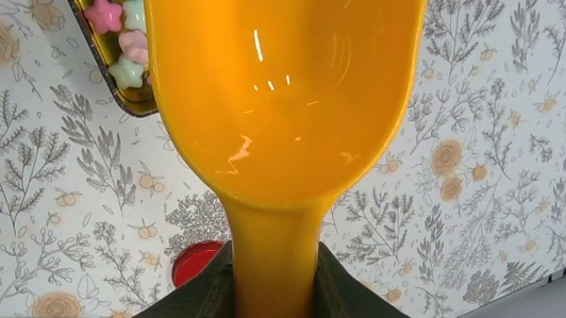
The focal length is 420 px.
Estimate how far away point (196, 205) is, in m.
0.366
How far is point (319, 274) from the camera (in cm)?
11.0
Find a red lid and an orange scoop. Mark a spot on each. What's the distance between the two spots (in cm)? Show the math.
Red lid: at (193, 260), depth ≈ 37.4 cm
Orange scoop: at (283, 37), depth ≈ 9.3 cm
Difference in the image plane ≈ 12.1 cm
Depth difference = 37.4 − 9.3 = 28.1 cm
Straight-line distance = √(difference in the image plane² + depth difference²) = √(12.1² + 28.1²) = 30.6 cm
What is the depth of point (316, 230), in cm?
10.6
